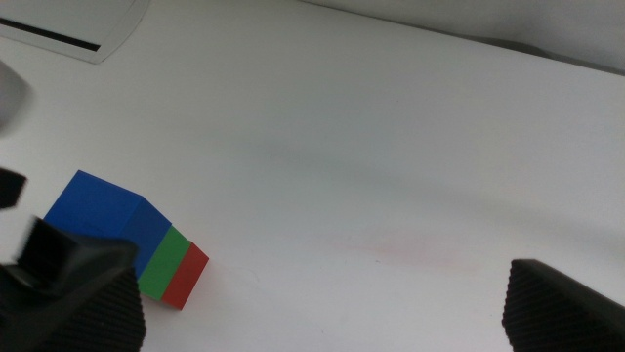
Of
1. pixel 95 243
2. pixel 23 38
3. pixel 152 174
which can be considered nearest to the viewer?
pixel 95 243

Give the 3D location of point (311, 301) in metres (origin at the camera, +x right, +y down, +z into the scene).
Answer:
(0.004, 0.107, 0.384)

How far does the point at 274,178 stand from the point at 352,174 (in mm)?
77

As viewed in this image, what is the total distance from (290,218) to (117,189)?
18.5 cm

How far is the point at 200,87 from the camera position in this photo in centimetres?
50.1

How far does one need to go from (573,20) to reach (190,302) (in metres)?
0.471

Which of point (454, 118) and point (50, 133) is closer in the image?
point (454, 118)

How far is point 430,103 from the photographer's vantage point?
0.466 m

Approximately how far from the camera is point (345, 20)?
1.737 feet

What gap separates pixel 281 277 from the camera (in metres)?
0.396

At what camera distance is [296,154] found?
45.2 centimetres

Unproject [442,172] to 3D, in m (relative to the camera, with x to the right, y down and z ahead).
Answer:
(0.133, -0.006, 0.429)

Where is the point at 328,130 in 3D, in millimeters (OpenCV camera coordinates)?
(24, -50, 462)

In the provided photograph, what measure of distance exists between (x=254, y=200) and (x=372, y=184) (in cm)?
11.7

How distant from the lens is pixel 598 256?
1.250 feet

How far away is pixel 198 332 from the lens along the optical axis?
0.381 metres

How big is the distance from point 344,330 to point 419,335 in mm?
62

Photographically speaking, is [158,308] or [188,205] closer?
[158,308]

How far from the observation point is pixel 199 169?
0.453m

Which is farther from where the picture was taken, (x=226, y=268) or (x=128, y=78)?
(x=128, y=78)

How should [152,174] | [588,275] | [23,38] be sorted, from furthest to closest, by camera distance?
1. [23,38]
2. [152,174]
3. [588,275]

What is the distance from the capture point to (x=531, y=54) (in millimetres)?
493

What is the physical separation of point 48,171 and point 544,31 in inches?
21.63
